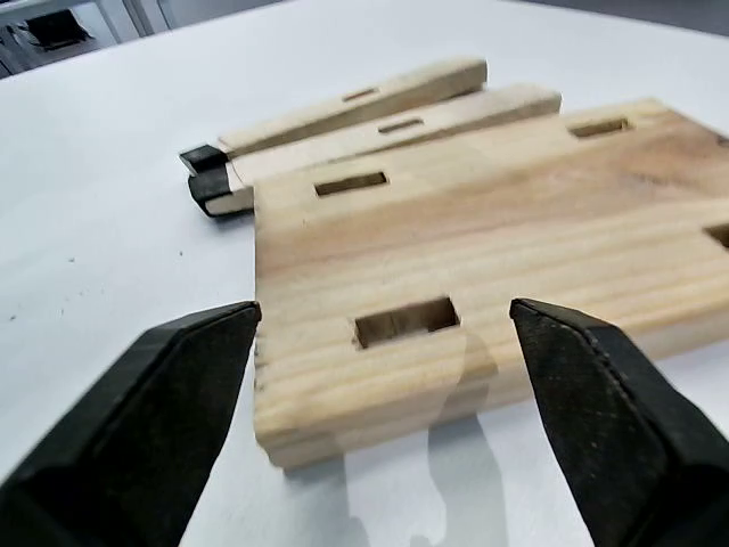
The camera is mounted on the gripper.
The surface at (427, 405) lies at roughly 0.113 metres from the camera.
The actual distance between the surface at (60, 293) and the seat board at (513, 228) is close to 0.247 metres.
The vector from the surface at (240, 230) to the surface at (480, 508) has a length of 0.195 metres.
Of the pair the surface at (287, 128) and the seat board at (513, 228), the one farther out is the surface at (287, 128).
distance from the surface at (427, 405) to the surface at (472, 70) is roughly 0.269 metres
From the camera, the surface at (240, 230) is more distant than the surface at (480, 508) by 0.109 metres.
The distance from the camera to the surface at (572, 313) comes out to 0.080 metres.
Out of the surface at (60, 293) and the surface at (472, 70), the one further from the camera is the surface at (472, 70).
